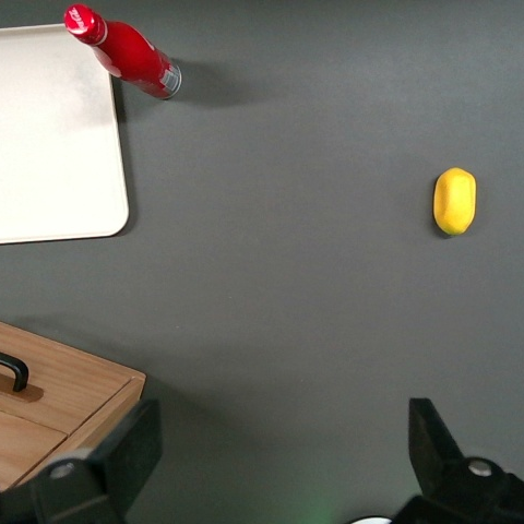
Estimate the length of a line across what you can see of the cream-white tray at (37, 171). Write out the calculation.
Actual size ~ 26.4 cm
Edges: (26, 28), (41, 239)
Size in the image = sqrt((41 - 26)**2 + (239 - 28)**2) = 212 px
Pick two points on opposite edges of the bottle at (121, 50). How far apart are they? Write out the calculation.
Actual size ~ 4.8 cm
Edges: (106, 68), (137, 32)
Size in the image = sqrt((137 - 106)**2 + (68 - 32)**2) = 48 px
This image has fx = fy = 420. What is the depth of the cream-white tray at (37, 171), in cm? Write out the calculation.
Distance = focal length * actual size / size in the image = 420 * 26.4 / 212 = 52.3 cm
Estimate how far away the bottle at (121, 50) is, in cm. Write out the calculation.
Distance = focal length * actual size / size in the image = 420 * 4.8 / 48 = 42.0 cm
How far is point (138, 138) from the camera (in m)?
0.537
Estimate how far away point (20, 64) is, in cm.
52.5
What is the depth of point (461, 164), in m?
0.539
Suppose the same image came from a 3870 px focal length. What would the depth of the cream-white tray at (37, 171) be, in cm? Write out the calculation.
Distance = focal length * actual size / size in the image = 3870 * 26.4 / 212 = 481.9 cm
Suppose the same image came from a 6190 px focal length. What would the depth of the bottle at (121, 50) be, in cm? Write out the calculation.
Distance = focal length * actual size / size in the image = 6190 * 4.8 / 48 = 619.0 cm
